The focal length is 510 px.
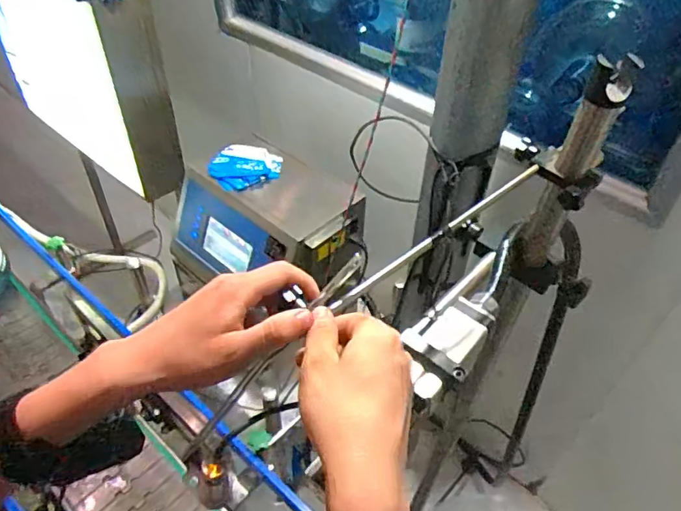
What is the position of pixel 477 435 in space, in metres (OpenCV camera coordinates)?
(0.378, 0.497, 1.415)

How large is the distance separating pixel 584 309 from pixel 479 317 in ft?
2.273

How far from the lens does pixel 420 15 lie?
4.759ft

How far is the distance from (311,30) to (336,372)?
1.490m

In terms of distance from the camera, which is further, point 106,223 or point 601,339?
point 106,223

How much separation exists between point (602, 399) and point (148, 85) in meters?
1.306

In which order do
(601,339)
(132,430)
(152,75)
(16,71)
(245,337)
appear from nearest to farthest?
1. (245,337)
2. (132,430)
3. (601,339)
4. (152,75)
5. (16,71)

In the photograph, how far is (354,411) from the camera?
289 millimetres

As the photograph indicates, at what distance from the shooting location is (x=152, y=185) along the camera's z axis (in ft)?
4.648

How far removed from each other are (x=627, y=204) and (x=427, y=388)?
25.93 inches

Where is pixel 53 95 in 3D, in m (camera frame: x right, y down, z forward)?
(-0.954, -0.531, 1.701)

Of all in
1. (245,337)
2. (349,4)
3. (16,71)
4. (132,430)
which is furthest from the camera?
(16,71)

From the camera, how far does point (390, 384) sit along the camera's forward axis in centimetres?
30.2

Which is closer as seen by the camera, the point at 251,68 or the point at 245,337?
the point at 245,337

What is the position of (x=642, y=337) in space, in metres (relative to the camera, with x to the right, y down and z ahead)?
(0.607, 0.165, 1.032)

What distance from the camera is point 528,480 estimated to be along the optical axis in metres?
1.483

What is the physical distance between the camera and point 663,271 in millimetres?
935

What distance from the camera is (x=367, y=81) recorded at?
3.984 feet

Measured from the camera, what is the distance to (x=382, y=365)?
0.306 m

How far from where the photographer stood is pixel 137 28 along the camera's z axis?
1119 millimetres

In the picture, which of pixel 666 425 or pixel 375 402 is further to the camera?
pixel 666 425

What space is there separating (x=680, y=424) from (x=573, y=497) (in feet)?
1.487

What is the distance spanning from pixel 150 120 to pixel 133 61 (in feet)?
0.497
